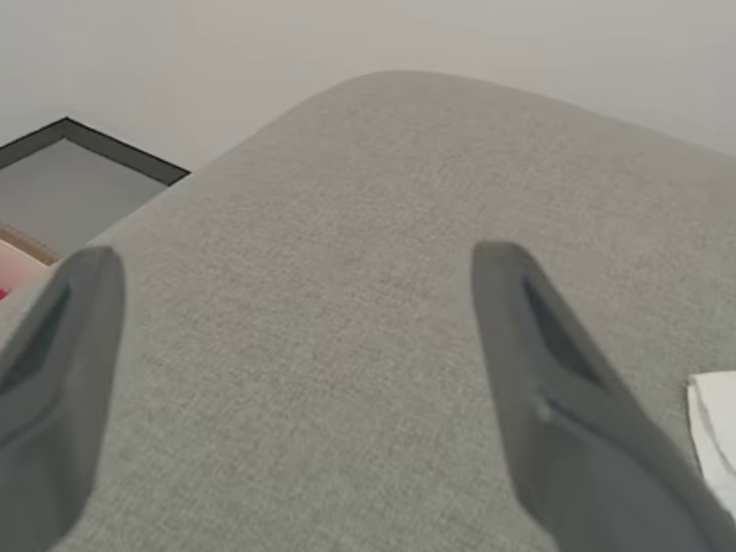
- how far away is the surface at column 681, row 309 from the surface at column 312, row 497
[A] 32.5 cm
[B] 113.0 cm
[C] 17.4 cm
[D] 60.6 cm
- [C]
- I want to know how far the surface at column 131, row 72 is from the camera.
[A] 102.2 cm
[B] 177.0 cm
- [A]
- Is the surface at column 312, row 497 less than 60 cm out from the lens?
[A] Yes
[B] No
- [A]
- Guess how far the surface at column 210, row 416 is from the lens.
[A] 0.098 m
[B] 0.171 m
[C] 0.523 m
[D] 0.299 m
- [D]
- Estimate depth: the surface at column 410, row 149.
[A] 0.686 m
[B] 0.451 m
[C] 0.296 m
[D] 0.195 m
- [B]
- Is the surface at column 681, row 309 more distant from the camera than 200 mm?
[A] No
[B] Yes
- [B]
